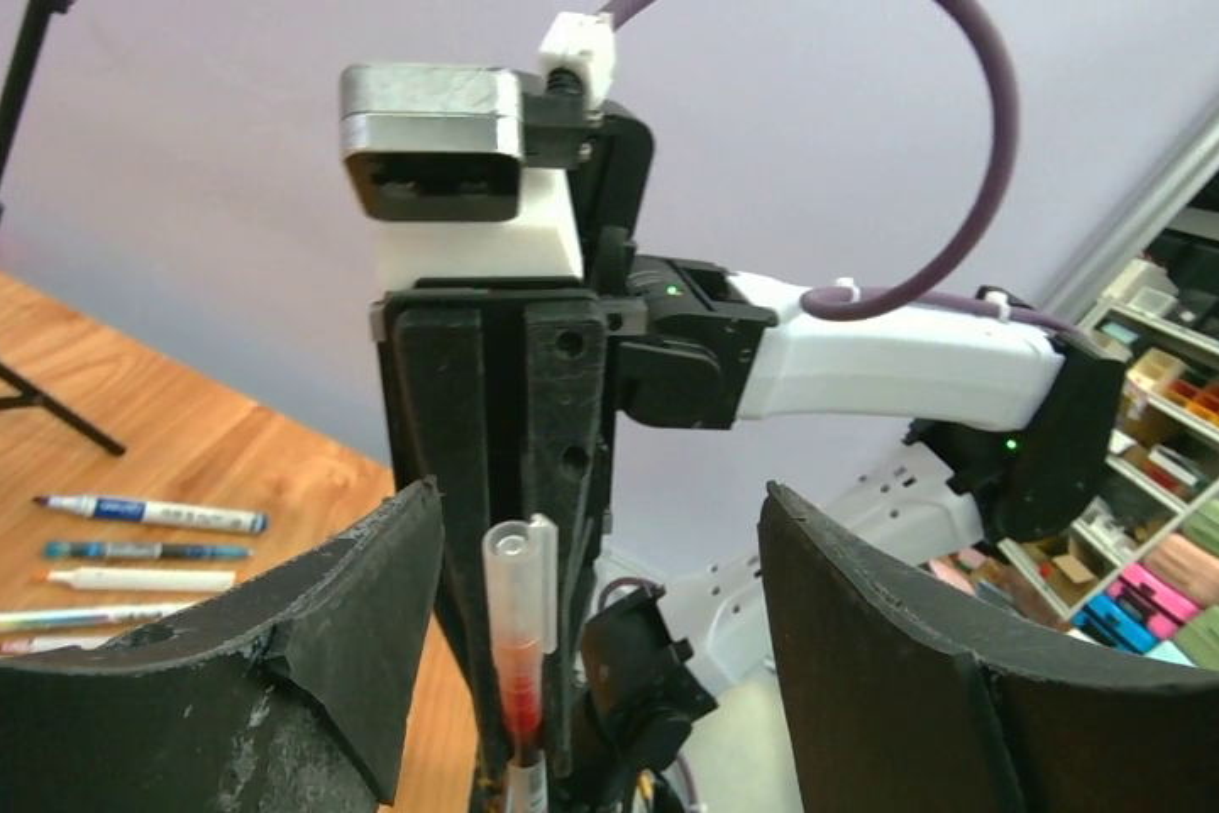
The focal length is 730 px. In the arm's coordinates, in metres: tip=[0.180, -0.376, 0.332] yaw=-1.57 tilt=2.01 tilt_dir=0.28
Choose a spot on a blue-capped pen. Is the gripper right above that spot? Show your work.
Blue-capped pen: at (60, 549)
Spot straight below the gripper: (551, 574)
Error right in the image ≈ -0.193 m
Error up in the image ≈ 0.235 m
Image right, in the arm's axes = (cos(yaw), sin(yaw)) = (cos(-1.57), sin(-1.57)) = (0.001, -1.000)
Image up, in the arm's axes = (-sin(yaw), cos(yaw)) = (1.000, 0.001)
Move = error right × image right + error up × image up = -0.193 × (0.001, -1.000) + 0.235 × (1.000, 0.001) = (0.235, 0.193) m
New position = tip + move = (0.180, -0.376) + (0.235, 0.193) = (0.415, -0.183) m
Length of the move = √(0.235² + 0.193²) = 0.304 m
Lined up (within 0.02 m)? 0.304 ≥ 0.02, so no
